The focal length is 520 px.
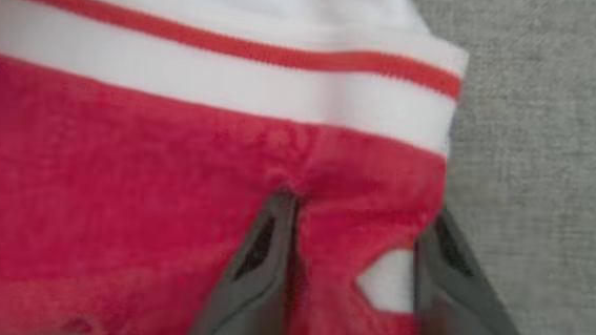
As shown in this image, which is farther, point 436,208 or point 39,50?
point 39,50

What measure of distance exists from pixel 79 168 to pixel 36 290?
0.078 ft

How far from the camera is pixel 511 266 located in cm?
8.7

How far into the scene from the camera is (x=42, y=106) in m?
0.110

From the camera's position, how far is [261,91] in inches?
4.12

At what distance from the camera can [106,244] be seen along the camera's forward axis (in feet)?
0.334

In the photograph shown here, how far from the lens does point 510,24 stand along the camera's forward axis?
0.325 feet

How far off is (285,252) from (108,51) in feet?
0.192

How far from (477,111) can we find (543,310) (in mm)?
37

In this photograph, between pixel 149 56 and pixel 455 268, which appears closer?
pixel 455 268

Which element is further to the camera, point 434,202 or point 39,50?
point 39,50

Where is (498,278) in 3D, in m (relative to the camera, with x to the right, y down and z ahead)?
(0.035, 0.019, 0.087)

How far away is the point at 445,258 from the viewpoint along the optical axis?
0.284 ft

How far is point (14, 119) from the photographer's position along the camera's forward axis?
0.110 m

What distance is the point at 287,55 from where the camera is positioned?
0.106 m

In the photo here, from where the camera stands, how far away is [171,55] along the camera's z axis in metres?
0.110

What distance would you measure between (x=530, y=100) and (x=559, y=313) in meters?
0.039

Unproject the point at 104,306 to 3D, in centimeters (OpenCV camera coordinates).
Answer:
(-3.5, 2.5, 9.8)

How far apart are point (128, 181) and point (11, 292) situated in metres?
0.029

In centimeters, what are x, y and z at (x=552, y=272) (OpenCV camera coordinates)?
(4.4, 1.8, 8.6)

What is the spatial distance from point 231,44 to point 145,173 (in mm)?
31
